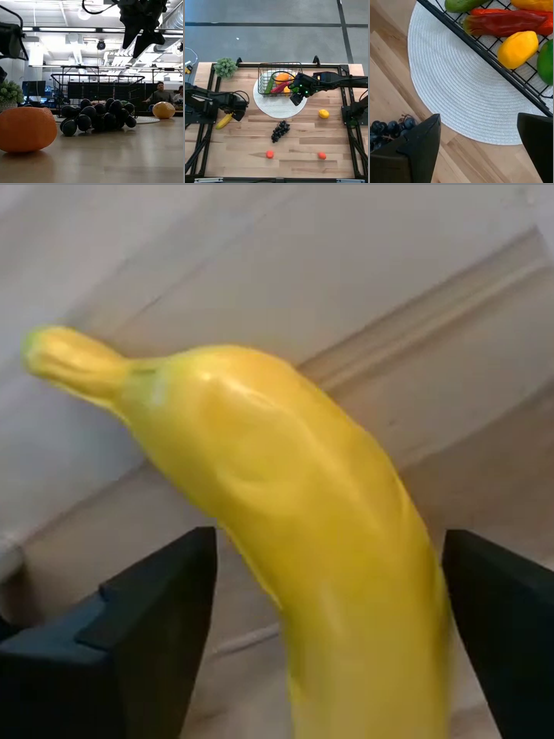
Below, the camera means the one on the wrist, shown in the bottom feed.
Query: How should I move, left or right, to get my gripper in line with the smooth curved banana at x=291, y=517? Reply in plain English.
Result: To center on the smooth curved banana at x=291, y=517, the arm must translate left.
